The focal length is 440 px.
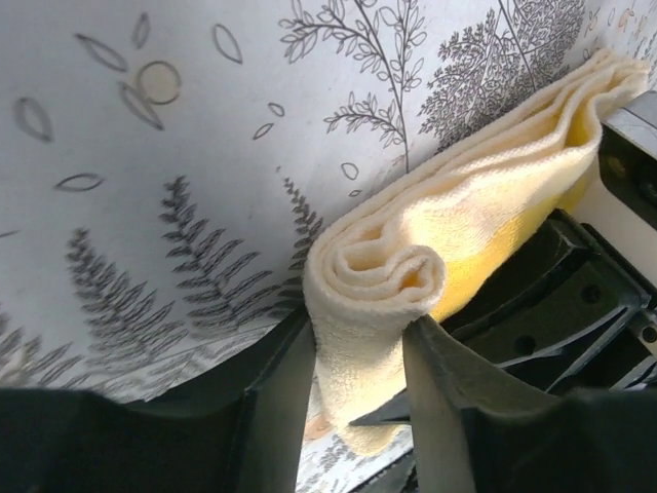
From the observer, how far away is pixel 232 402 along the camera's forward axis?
6.7cm

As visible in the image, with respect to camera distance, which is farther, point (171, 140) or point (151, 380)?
point (151, 380)

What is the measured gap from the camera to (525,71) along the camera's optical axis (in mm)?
159

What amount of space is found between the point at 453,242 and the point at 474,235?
0.011m

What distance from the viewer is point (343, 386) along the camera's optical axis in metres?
0.161

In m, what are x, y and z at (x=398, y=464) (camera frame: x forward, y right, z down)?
(0.407, 0.066, 0.205)

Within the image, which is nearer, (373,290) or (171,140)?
(171,140)

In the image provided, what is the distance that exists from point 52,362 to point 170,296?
0.026m

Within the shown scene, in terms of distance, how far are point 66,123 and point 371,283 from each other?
79 millimetres

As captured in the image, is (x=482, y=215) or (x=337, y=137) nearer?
(x=337, y=137)

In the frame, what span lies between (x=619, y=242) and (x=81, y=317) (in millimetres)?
191

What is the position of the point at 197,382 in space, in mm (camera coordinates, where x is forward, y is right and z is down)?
(82, -24, 25)

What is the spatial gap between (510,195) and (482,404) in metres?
0.105

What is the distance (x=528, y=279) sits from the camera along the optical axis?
0.181 m

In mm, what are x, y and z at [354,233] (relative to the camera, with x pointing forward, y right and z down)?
(127, 8, -4)

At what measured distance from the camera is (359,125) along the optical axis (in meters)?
0.116

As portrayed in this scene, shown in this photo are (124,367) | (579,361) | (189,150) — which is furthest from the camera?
(579,361)

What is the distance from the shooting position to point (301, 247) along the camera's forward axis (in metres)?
0.128

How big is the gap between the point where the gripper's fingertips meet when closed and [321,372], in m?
0.028

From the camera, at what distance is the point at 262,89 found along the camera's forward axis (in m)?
0.091

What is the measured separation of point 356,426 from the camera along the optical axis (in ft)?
0.633

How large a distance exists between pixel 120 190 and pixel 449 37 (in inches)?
3.68

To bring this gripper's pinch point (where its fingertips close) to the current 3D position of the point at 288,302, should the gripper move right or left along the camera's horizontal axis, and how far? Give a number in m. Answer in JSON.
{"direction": "left", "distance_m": 0.022}

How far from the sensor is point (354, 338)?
0.431 feet

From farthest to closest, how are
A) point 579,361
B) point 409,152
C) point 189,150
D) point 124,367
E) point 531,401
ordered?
point 579,361 → point 409,152 → point 124,367 → point 189,150 → point 531,401

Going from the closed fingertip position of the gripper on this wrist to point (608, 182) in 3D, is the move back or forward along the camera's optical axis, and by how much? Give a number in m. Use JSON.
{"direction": "forward", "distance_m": 0.026}

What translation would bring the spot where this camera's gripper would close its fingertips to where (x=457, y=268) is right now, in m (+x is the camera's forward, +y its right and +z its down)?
(0.013, 0.038, -0.013)
